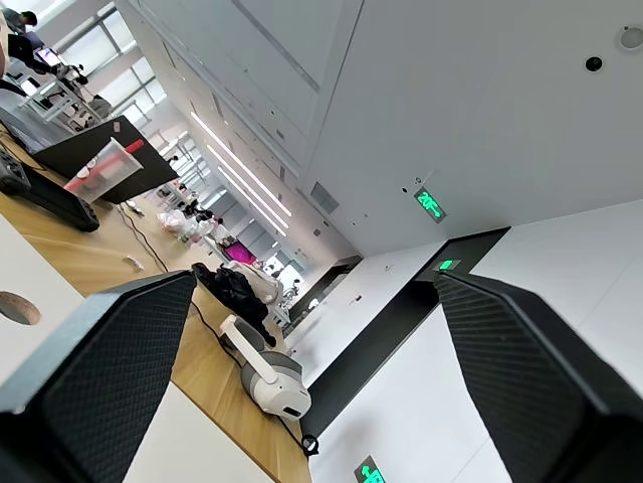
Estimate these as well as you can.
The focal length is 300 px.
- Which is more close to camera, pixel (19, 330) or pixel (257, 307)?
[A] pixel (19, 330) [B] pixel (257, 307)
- A
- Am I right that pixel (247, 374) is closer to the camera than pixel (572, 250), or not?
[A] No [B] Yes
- B
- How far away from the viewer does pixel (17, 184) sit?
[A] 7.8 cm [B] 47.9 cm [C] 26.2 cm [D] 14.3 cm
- B
